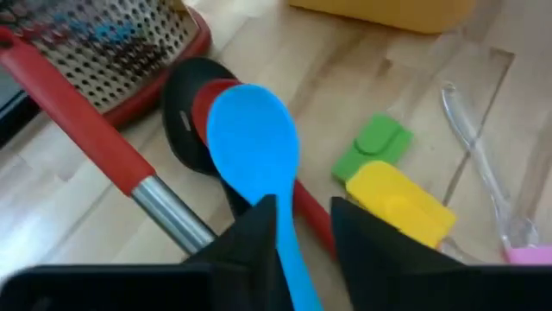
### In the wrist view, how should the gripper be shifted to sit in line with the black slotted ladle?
left: 7.4 cm and up: 4.6 cm

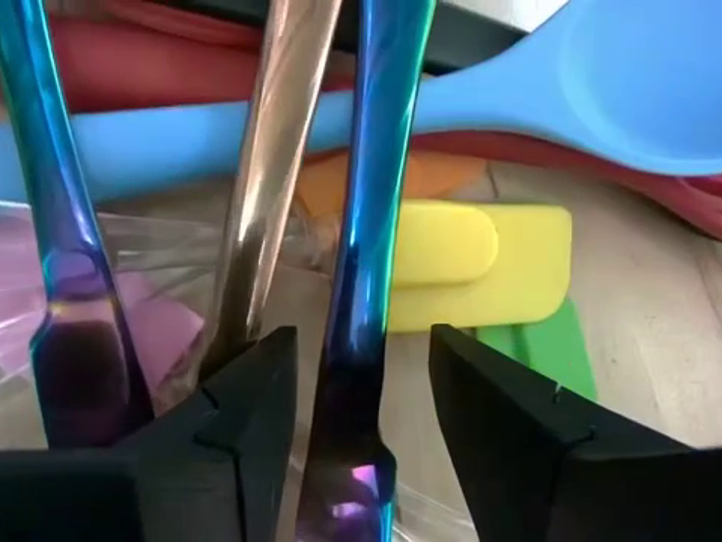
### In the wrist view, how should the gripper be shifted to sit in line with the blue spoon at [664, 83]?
right: 7.2 cm and up: 5.7 cm

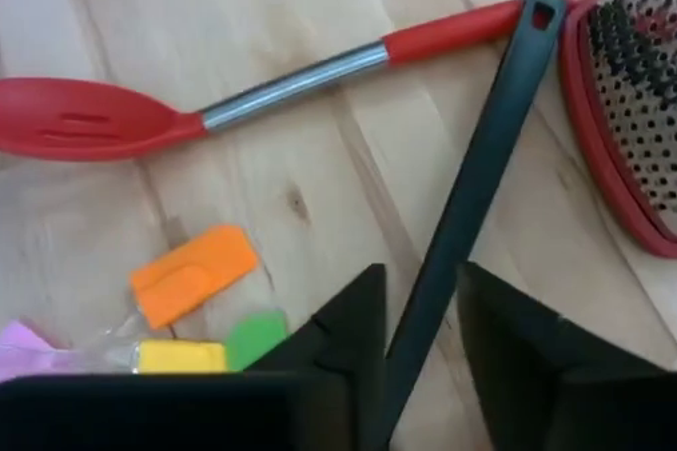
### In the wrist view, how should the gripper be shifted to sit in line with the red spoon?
left: 17.9 cm and up: 2.4 cm

